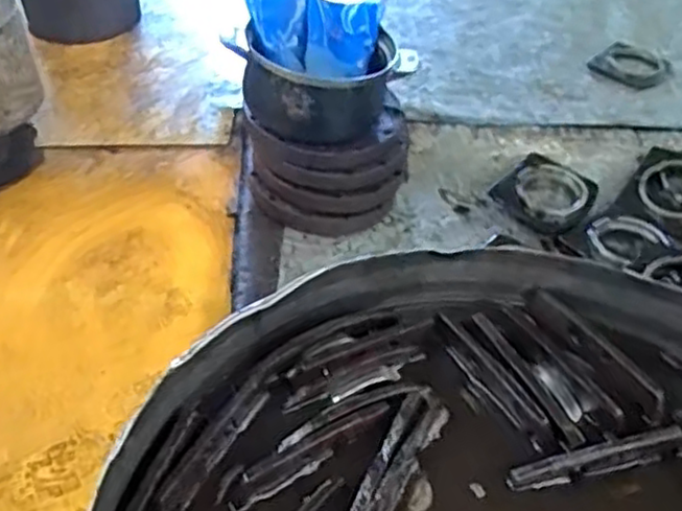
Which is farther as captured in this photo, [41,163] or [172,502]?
[41,163]

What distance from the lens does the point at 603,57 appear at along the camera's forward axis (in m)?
1.691

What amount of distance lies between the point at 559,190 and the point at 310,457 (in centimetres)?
88.7

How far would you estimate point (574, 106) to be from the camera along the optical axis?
5.124 feet

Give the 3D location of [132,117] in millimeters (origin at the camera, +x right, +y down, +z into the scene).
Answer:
(-416, -275, 1501)

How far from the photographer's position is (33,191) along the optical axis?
132.9cm

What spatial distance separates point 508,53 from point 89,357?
1.143 meters

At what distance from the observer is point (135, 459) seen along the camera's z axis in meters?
0.546

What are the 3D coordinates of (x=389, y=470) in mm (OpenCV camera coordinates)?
(35, 157, 564)

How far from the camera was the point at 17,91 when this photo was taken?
4.084ft

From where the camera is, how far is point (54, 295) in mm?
1166

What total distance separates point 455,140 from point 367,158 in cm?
27.1

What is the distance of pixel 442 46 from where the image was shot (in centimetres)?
178.3

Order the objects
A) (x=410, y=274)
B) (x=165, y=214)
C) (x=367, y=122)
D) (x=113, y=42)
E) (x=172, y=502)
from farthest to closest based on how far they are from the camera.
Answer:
(x=113, y=42), (x=165, y=214), (x=367, y=122), (x=410, y=274), (x=172, y=502)

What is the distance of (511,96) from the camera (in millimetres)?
1603

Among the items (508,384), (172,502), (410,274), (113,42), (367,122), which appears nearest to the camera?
(172,502)

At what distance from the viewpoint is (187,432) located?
22.65 inches

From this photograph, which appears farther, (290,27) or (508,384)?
(290,27)

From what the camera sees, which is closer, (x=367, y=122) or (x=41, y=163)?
(x=367, y=122)

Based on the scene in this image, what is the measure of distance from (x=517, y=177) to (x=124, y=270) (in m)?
0.675

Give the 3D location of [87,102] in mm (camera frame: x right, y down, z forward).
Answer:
(-525, -316, 1555)

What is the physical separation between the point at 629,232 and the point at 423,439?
2.513 ft

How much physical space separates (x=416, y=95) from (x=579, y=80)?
0.353 metres
